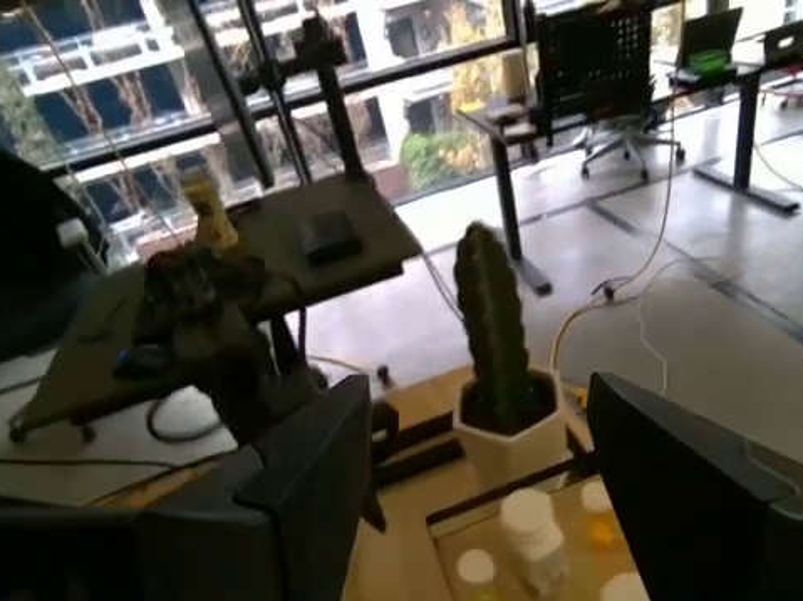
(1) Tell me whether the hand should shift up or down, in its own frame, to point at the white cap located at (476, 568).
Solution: To aim directly at the white cap located at (476, 568), the end effector must shift, in its own frame, down.
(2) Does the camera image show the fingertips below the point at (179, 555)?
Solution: No.
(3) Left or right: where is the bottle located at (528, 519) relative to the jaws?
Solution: Going by the photo, right.
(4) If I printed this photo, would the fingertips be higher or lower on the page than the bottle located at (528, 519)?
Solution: The fingertips are higher in the photo.
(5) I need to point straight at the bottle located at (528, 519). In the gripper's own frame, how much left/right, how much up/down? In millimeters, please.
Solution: Aligning the claw with the bottle located at (528, 519) in the gripper's own frame takes 58 mm to the right and 241 mm down.
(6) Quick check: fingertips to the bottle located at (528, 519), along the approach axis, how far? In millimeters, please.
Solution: 229 mm along the approach axis.
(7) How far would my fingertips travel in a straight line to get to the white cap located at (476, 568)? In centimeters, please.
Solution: About 41.7 cm from the white cap located at (476, 568).
